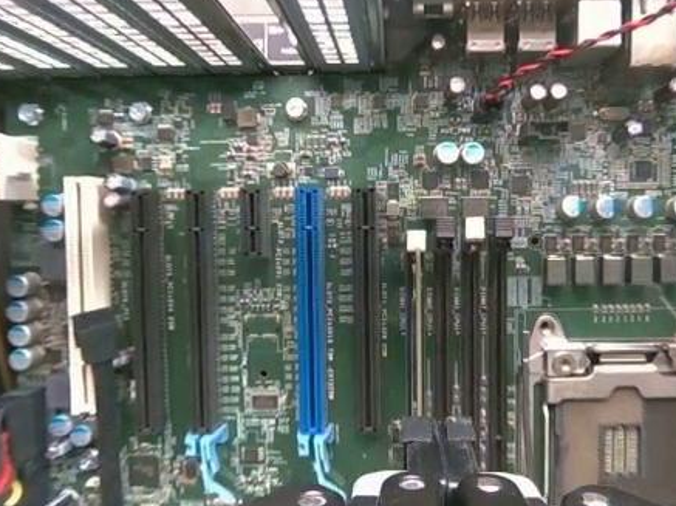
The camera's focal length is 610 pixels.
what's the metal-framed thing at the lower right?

It's the CPU socket on the motherboard.

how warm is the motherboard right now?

Can't tell from a photo.

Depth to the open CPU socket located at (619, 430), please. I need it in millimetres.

220

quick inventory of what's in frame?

A green motherboard with expansion slots, memory slots, a CPU socket, capacitors, vented metal slot covers, a few cables and part of the gripper.

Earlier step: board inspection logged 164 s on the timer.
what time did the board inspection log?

The board inspection logged 164 s.

